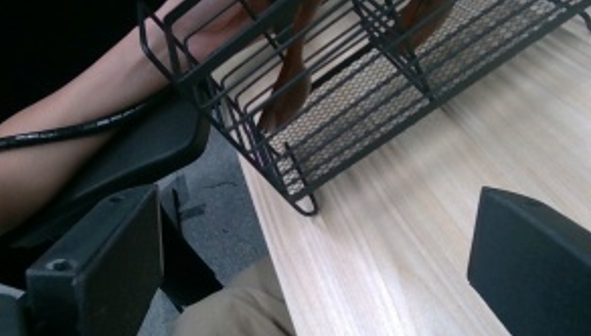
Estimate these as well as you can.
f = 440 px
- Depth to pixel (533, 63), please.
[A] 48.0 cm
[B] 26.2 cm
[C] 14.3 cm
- B
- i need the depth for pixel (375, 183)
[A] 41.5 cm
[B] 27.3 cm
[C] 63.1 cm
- B
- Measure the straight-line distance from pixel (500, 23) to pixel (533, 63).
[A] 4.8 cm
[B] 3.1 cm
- B
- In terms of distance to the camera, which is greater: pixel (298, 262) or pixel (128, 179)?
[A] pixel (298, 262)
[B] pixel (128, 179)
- B
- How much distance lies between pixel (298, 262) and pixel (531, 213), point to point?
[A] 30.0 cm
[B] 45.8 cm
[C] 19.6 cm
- C
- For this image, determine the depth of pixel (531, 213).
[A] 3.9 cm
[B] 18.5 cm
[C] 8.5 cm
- C
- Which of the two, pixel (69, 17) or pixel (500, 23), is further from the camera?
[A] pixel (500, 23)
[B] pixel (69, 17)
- B
